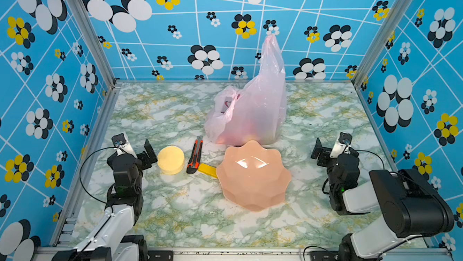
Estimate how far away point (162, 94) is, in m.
1.176
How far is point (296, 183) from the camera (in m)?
0.911
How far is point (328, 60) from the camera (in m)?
1.180
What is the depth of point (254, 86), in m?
0.870
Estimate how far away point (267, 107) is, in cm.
89.7
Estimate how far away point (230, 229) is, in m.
0.820
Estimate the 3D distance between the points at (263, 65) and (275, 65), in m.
0.039
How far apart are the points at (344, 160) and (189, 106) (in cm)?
65.5
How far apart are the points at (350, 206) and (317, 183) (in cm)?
23.9
